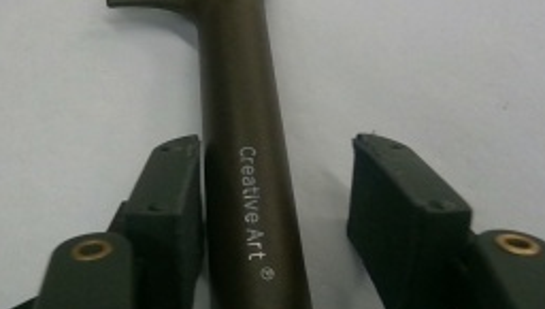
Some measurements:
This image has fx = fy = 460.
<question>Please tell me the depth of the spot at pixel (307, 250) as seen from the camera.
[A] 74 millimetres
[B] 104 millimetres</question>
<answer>B</answer>
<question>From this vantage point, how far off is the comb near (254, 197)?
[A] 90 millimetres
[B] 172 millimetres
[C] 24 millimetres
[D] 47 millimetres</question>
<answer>A</answer>
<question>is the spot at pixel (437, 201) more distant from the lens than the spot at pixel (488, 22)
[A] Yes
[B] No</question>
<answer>B</answer>
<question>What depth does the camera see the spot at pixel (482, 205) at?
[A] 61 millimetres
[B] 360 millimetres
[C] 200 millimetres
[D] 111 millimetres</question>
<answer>D</answer>
